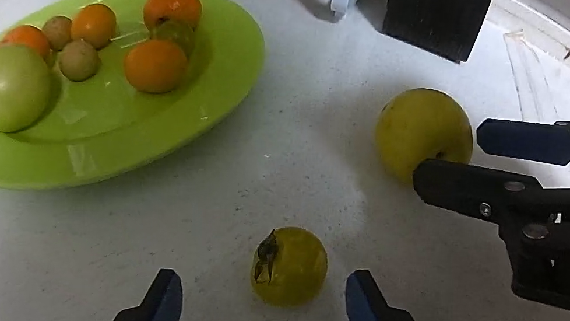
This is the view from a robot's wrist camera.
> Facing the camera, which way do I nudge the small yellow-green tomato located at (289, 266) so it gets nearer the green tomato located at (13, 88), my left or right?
Right.
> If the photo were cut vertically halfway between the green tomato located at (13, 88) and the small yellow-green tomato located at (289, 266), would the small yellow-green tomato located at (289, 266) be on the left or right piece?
Right.
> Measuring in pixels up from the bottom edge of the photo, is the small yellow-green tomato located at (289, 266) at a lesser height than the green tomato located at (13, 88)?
Yes.
